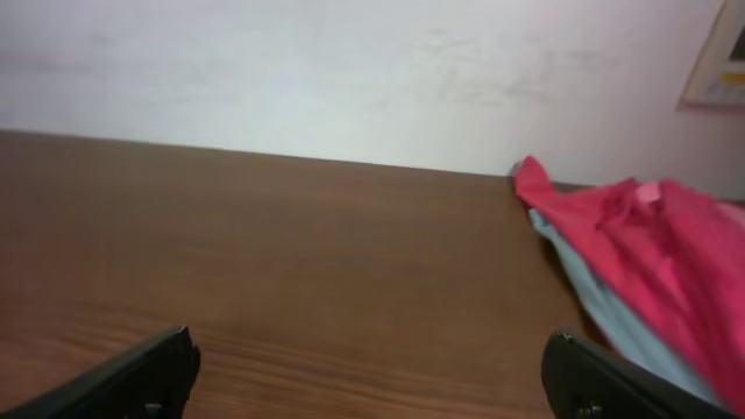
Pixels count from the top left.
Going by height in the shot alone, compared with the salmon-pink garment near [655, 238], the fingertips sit lower.
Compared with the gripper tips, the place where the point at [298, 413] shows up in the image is lower.
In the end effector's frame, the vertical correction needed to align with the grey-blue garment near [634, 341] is 158 mm down.
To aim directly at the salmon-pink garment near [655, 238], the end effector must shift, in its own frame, down.
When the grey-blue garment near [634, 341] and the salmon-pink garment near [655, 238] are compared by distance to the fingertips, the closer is the grey-blue garment.
